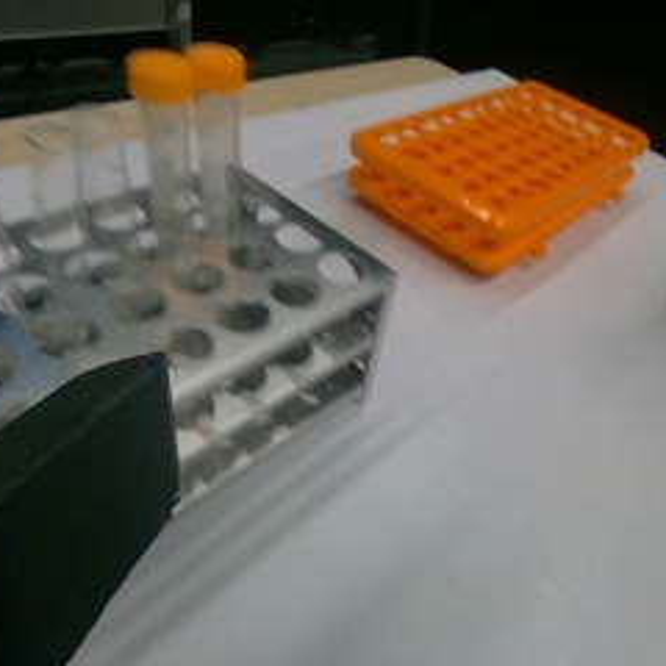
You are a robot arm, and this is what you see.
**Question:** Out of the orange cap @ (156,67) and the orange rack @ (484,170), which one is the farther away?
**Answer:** The orange rack

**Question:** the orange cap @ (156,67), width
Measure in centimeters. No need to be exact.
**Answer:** 2cm

